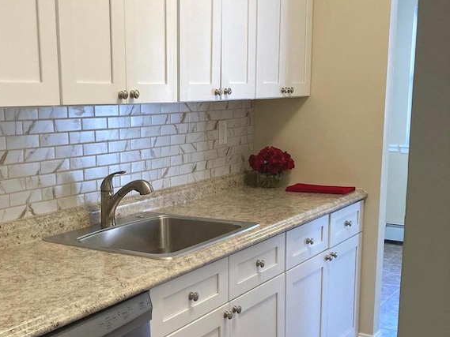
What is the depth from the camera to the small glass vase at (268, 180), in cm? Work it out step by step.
Opposite edges: (257, 180), (282, 180)
Real size across the view ≈ 13.9 cm
Size in the image = 282 - 257 = 25 px
Focal length ≈ 610 px
Distance from the camera = focal length × real size / size in the image = 610 × 13.9 / 25 = 339.2 cm
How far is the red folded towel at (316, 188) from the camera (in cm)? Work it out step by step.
Opposite edges: (286, 187), (354, 191)
Real size across the view ≈ 36.4 cm
Size in the image = √((354 - 286)² + (191 - 187)²) = 68 px
Distance from the camera = focal length × real size / size in the image = 610 × 36.4 / 68 = 326.5 cm
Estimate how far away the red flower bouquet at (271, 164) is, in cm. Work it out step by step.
Opposite edges: (248, 166), (294, 166)
Real size across the view ≈ 25.0 cm
Size in the image = 294 - 248 = 46 px
Distance from the camera = focal length × real size / size in the image = 610 × 25.0 / 46 = 331.5 cm
